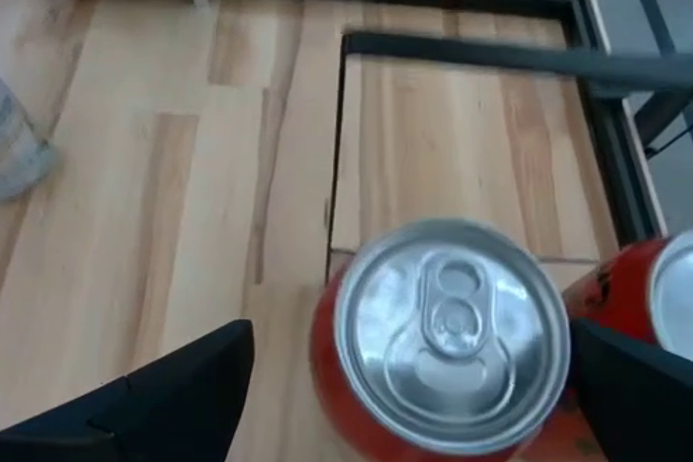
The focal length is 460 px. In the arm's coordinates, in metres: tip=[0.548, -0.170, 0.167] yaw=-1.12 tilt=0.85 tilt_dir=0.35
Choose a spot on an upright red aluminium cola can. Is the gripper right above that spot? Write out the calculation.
Upright red aluminium cola can: at (443, 352)
Where the gripper would land: (414, 334)
Gap right in the picture ≈ 0.004 m
Gap up in the picture ≈ -0.008 m
Picture right, in the arm's axes = (cos(yaw), sin(yaw)) = (cos(-1.12), sin(-1.12)) = (0.436, -0.900)
Picture up, in the arm's axes = (-sin(yaw), cos(yaw)) = (0.900, 0.436)
Move = gap right * picture right + gap up * picture up = 0.004 * (0.436, -0.900) + (-0.008) * (0.900, 0.436) = (-0.005, -0.007) m
Goal = tip + move = (0.548, -0.170) + (-0.005, -0.007) = (0.543, -0.177) m
Distance to move = sqrt((-0.005)^2 + (-0.007)^2) = 0.009 m
Lined up (within 0.02 m)? 0.009 < 0.02, so yes
